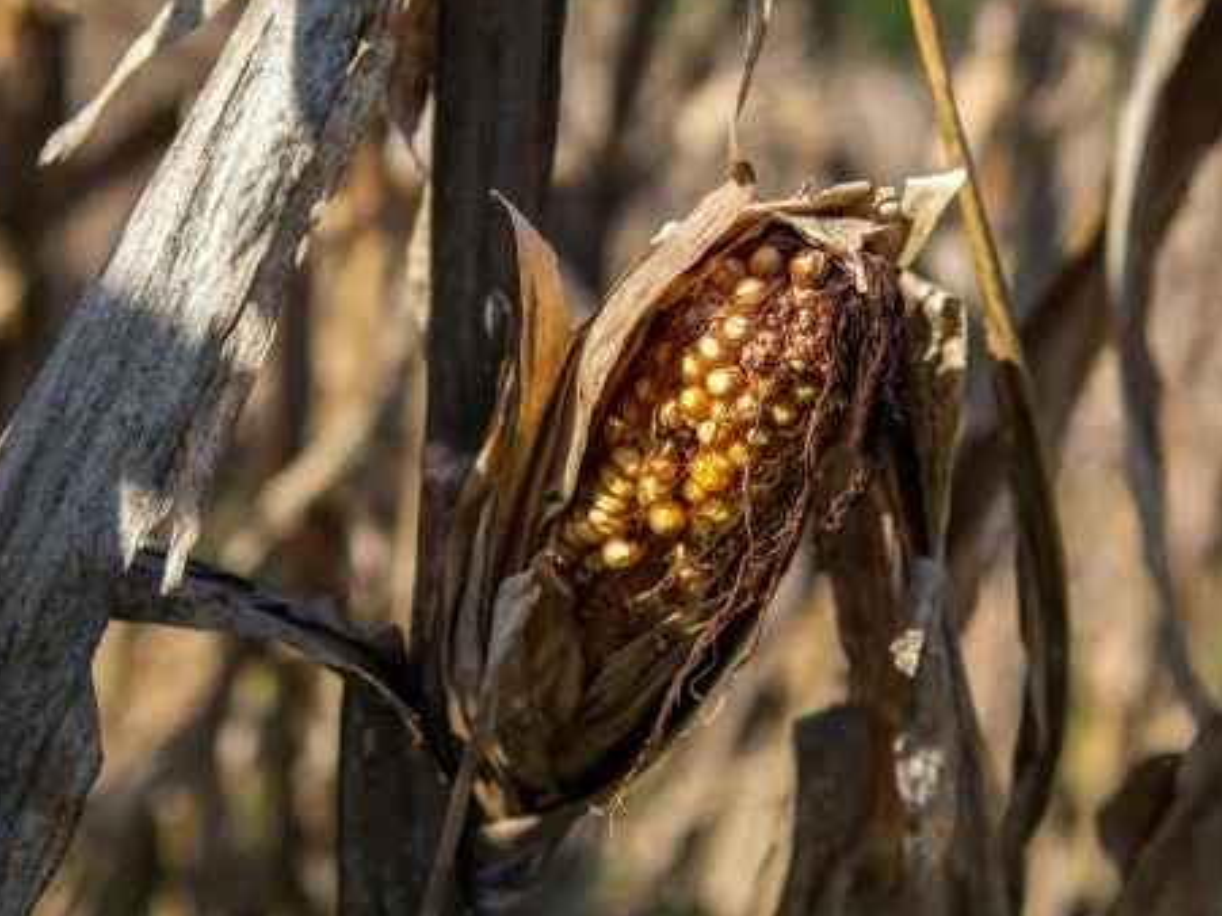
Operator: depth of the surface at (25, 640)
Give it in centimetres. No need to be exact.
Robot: 55 cm
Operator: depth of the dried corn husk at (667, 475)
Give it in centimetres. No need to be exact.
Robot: 56 cm
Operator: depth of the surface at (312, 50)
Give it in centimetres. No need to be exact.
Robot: 57 cm
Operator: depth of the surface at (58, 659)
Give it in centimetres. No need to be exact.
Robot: 55 cm
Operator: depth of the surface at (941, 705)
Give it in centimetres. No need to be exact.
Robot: 65 cm
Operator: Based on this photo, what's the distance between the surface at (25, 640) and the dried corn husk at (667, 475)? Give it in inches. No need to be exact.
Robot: 6 in
